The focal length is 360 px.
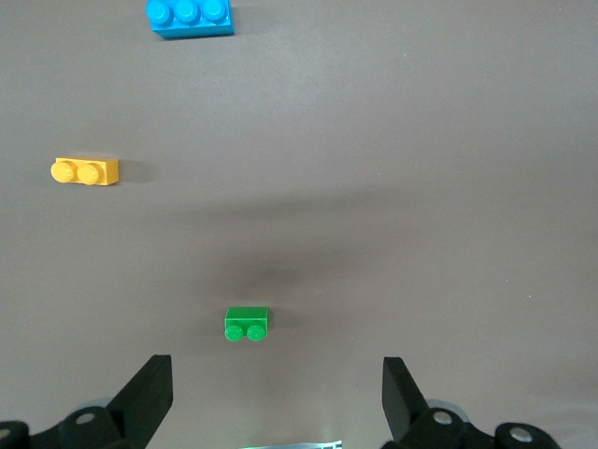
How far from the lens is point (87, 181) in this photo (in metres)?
0.455

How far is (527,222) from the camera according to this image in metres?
0.559

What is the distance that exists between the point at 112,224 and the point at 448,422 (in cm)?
53.3

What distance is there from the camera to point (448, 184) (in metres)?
0.537

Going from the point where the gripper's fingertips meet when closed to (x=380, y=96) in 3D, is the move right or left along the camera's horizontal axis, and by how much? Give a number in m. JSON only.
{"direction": "right", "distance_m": 0.119}

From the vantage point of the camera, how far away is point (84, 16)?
0.452 m

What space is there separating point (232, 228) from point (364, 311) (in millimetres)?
249

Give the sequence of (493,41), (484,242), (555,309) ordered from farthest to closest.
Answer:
(555,309)
(484,242)
(493,41)

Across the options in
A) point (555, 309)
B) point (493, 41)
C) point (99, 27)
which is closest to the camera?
point (99, 27)

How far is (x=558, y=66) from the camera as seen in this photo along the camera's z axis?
0.500 metres

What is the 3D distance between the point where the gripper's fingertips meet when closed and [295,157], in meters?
0.386

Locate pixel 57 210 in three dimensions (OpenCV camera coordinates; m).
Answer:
(-0.351, -0.027, 0.515)

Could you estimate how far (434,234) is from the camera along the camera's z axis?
1.826 feet

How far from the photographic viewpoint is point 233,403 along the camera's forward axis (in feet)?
2.033

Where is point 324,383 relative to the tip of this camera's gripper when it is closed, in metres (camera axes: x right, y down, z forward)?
(0.049, 0.204, 0.455)

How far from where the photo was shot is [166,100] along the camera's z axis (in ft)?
1.590

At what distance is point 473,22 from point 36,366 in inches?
32.64

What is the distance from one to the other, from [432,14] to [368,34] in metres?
0.087

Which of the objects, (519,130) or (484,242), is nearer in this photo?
(519,130)

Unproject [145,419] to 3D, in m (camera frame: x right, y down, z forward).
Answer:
(-0.056, 0.068, 0.127)

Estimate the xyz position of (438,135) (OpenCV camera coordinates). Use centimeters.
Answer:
(19.6, -13.4, 51.6)

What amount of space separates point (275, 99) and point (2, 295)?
0.503m

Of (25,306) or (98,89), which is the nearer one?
(98,89)

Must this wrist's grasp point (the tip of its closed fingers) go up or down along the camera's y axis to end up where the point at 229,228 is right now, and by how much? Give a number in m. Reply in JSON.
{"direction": "up", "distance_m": 0.062}

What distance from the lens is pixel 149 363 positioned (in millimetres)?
154

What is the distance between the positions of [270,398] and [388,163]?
0.436 meters

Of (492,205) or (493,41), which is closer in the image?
(493,41)
